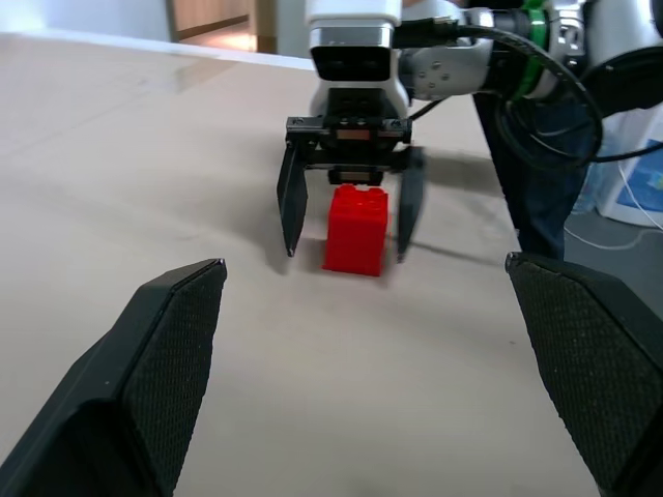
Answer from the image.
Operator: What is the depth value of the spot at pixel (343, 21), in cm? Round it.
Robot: 20 centimetres
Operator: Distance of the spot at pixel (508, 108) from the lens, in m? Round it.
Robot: 0.35 metres
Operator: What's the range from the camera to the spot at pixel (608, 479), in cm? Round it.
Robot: 7 centimetres
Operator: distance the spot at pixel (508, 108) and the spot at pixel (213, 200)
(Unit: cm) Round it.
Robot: 26 centimetres
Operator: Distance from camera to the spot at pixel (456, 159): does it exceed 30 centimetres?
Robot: Yep
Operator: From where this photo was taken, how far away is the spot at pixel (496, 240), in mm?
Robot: 276 millimetres
